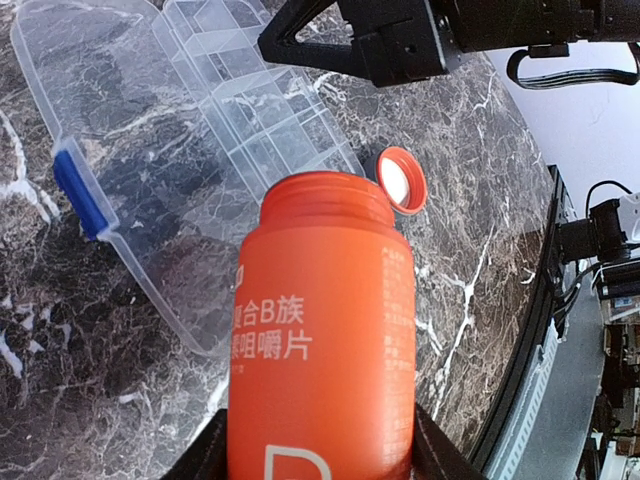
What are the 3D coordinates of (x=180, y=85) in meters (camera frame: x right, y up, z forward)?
(-0.075, 0.089, 0.173)

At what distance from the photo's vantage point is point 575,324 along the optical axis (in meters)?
0.47

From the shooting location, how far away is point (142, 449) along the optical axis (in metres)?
0.13

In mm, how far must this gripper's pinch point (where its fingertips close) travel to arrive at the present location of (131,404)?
95

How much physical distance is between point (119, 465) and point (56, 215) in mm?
120

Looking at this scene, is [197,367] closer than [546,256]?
Yes

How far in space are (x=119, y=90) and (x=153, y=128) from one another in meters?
0.03

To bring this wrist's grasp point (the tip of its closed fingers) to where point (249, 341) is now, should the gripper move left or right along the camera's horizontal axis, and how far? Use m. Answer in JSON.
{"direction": "left", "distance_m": 0.017}

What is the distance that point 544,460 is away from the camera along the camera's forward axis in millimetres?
349

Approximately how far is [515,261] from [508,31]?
0.33 metres

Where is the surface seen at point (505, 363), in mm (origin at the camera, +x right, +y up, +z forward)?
(206, -129, 308)

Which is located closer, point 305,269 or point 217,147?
point 305,269

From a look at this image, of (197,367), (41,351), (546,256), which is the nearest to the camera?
(41,351)

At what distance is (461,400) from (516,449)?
15.8cm

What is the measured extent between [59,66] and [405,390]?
8.40 inches

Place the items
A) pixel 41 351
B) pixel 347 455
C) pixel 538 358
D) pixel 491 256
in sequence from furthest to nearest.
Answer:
pixel 538 358
pixel 491 256
pixel 41 351
pixel 347 455

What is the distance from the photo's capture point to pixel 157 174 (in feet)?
0.52

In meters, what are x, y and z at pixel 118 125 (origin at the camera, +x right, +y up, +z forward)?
(-0.099, 0.059, 0.150)

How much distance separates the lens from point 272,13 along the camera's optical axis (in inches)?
8.79

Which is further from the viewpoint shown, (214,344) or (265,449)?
(214,344)

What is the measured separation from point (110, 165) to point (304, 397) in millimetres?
143

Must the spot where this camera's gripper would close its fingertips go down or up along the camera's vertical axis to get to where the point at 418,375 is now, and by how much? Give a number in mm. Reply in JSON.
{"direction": "down", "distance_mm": 44}

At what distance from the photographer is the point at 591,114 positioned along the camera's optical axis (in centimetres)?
46.4

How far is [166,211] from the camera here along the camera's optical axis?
15.9cm

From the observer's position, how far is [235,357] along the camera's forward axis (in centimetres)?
7.9

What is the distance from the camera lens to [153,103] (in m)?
0.16

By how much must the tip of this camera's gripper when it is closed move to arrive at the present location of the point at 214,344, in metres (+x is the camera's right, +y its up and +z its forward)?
(-0.050, 0.003, 0.067)
